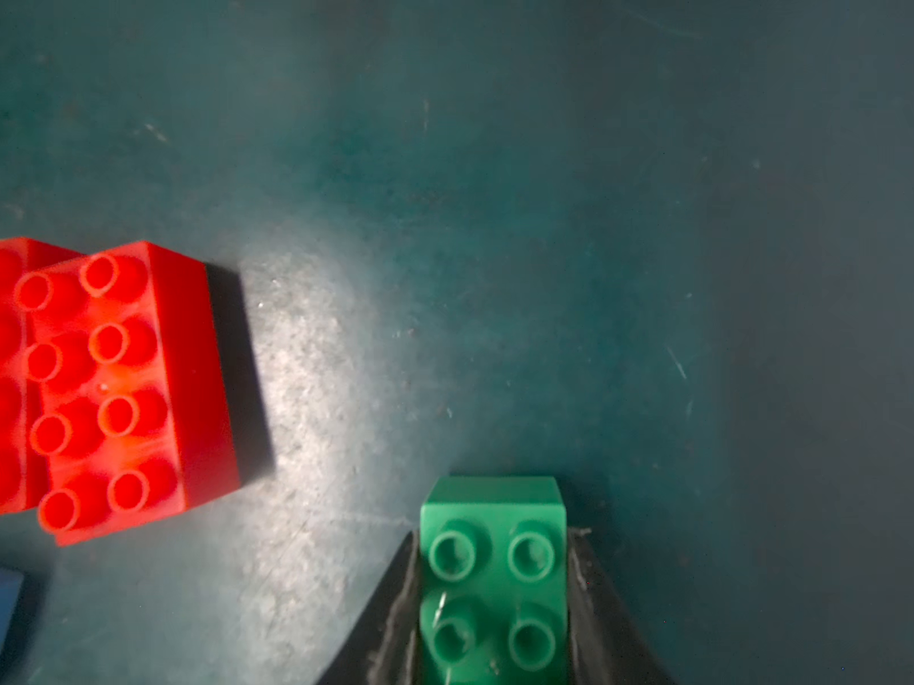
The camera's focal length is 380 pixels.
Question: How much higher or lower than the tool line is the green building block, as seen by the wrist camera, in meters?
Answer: Up 0.021 m

